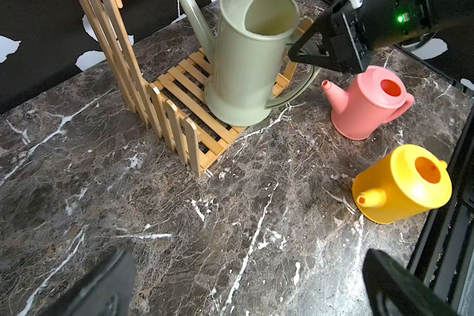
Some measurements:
**Would a 0.1 m advance of the TCP along its approach vector fall short of the shelf rack at (120, 41)? Yes or no?**
Yes.

**does the tool need to go right to center on the pink can at (366, 107)
Yes or no?**
Yes.

**how far to strafe and how far to raise or lower to aim at the sage-green can at (244, 67)
(in meters)**
Move 0.004 m left and 0.001 m up to align with the sage-green can at (244, 67).

**From the wrist camera, does the shelf rack at (120, 41) show up left or right of the gripper?**
It's left for the shelf rack at (120, 41).

**Is the yellow can at (399, 188) less than 0.7 m away from the gripper tips or not? Yes or no?**
Yes.

**find the forward offset of the pink can at (366, 107) from the fingertips along the gripper's pointing direction
(in meters)**
Approximately 0.345 m.

